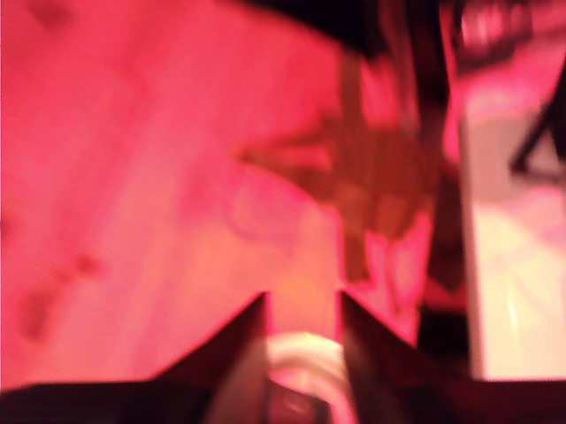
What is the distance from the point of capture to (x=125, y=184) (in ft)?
1.00

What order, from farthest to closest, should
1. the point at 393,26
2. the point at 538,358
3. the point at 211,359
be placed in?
1. the point at 393,26
2. the point at 538,358
3. the point at 211,359

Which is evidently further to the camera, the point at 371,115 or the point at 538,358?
the point at 371,115

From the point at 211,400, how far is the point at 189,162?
0.26 metres

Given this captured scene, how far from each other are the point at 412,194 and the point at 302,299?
0.12 metres

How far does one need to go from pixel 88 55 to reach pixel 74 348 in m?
0.24

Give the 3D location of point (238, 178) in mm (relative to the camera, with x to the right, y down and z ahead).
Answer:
(-33, -26, 308)

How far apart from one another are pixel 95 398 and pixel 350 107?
1.011ft

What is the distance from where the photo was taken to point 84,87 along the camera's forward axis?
339 millimetres

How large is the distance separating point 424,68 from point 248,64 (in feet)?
0.49

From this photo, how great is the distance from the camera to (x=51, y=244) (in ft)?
0.95

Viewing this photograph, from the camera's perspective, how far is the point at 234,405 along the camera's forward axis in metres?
0.09

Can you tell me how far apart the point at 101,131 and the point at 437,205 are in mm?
268

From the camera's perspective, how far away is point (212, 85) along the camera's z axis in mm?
340

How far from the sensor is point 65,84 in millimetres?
340

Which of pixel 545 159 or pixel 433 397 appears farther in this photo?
pixel 545 159

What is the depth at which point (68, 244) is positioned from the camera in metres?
0.29

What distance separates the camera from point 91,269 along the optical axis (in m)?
0.28

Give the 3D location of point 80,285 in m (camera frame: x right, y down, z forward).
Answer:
(-0.139, 0.051, 0.279)

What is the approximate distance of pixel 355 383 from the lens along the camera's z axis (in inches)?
4.24

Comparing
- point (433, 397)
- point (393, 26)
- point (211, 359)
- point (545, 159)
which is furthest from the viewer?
point (393, 26)

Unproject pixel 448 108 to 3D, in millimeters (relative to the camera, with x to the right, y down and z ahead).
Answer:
(136, -85, 330)

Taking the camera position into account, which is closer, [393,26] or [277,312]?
[277,312]
